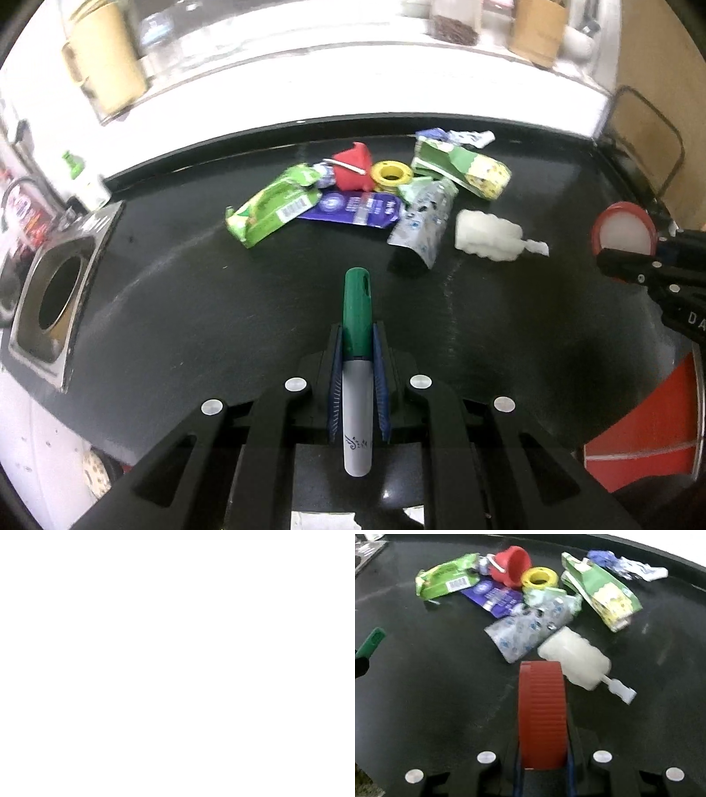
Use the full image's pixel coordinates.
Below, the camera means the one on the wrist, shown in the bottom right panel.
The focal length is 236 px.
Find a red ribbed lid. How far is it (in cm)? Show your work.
Pixel: (542, 714)
Edge pixels: (518, 716), (566, 714)
Size in the image = √((566 − 518)² + (716 − 714)²) = 48 px
True size ≈ 2.0 cm
Distance from the camera = focal length × true size ÷ size in the image = 236 × 2.0 ÷ 48 = 9.8 cm
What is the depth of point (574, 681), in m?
0.28
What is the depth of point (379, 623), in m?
0.36
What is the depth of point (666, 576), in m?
0.38
